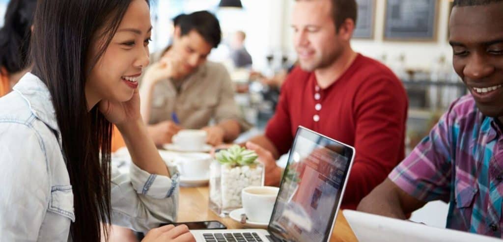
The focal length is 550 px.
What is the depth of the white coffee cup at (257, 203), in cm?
130.5
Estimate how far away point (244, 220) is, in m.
1.328
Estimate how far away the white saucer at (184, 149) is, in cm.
223.2
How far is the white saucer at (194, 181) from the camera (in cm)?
172.2
